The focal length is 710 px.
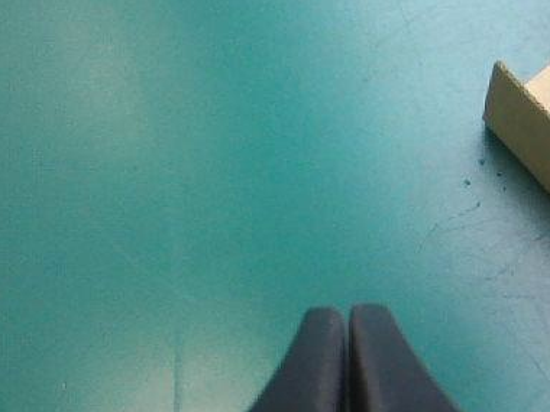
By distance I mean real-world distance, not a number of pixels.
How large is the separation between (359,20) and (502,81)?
11.7 cm

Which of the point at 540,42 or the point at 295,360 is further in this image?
the point at 540,42

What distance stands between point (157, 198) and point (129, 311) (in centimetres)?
6.4

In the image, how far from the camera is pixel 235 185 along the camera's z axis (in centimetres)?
40.1

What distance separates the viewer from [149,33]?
0.430 metres

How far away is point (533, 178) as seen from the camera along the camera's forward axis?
358mm

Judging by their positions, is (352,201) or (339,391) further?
(352,201)

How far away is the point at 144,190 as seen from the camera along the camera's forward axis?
0.415 meters

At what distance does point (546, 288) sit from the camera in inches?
13.70

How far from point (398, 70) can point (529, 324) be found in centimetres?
15.0

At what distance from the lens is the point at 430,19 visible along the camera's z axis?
1.263 ft

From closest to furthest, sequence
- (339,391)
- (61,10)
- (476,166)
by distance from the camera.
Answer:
(339,391) < (476,166) < (61,10)

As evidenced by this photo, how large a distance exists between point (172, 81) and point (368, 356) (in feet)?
1.132

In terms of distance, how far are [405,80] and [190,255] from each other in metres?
0.153

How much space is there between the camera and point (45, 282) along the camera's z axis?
422 mm

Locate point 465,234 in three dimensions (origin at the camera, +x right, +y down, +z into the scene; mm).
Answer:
(98, 15, 363)

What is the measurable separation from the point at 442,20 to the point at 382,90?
0.050m

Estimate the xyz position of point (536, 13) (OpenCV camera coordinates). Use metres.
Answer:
(0.140, -0.103, 0.370)

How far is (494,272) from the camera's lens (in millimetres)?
356

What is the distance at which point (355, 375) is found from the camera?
9.6cm

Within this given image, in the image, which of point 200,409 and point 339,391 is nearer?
point 339,391

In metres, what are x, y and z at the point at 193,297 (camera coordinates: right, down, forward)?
(-0.044, 0.049, 0.397)

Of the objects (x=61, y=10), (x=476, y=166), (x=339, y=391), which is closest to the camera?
(x=339, y=391)
